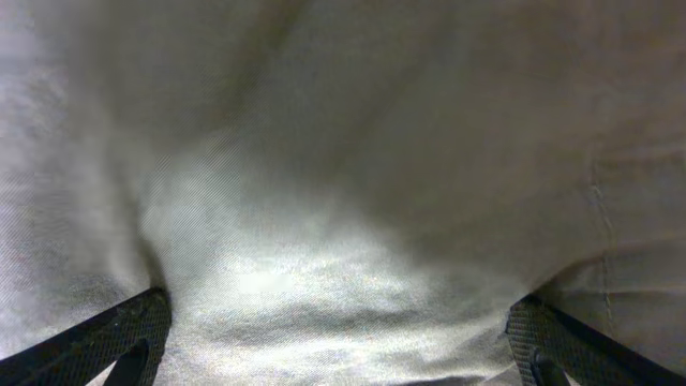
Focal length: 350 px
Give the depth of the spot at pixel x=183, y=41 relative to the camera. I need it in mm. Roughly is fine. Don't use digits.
Sixty-six millimetres

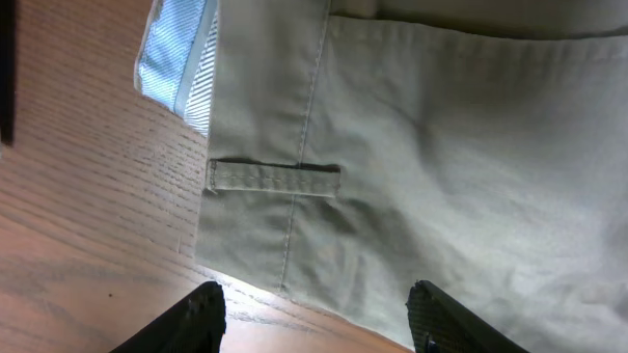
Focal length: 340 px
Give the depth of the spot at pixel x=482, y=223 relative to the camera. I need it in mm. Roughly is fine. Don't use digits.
One hundred eighty-two millimetres

